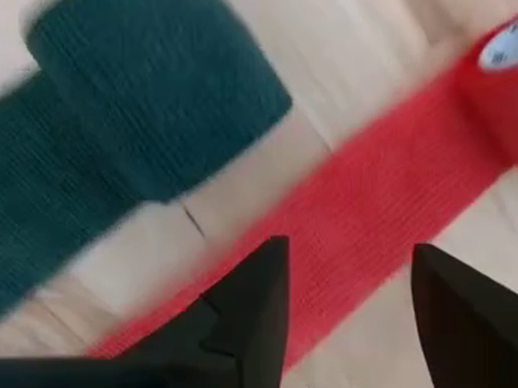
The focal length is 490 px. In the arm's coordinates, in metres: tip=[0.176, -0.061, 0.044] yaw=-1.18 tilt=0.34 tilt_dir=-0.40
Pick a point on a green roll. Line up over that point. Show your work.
Green roll: at (153, 95)
Going straight down, the gripper lands at: (301, 211)
Offset right in the image ≈ -0.043 m
Offset up in the image ≈ 0.035 m
Image right, in the arm's axes = (cos(yaw), sin(yaw)) = (cos(-1.18), sin(-1.18)) = (0.381, -0.925)
Image up, in the arm's axes = (-sin(yaw), cos(yaw)) = (0.925, 0.381)
Move = offset right · image right + offset up · image up = -0.043 · (0.381, -0.925) + 0.035 · (0.925, 0.381) = (0.016, 0.053) m
Target = tip + move = (0.176, -0.061) + (0.016, 0.053) = (0.192, -0.008) m
Distance to move = √(0.016² + 0.053²) = 0.055 m
Lined up already (within 0.02 m)? 0.055 ≥ 0.02, so no
